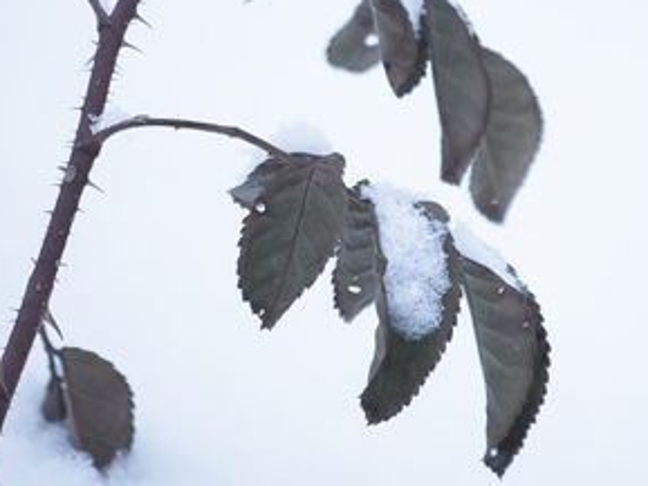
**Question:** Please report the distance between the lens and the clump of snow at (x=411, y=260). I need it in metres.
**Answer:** 0.264 metres

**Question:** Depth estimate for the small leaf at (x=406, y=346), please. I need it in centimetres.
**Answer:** 25.7 centimetres

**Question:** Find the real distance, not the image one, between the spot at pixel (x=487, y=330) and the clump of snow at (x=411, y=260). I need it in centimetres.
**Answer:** 1.8 centimetres

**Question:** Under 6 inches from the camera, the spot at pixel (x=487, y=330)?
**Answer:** no

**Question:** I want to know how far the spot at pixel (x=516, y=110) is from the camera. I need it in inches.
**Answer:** 11.9 inches

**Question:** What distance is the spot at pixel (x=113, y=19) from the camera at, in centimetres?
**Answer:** 28.6 centimetres

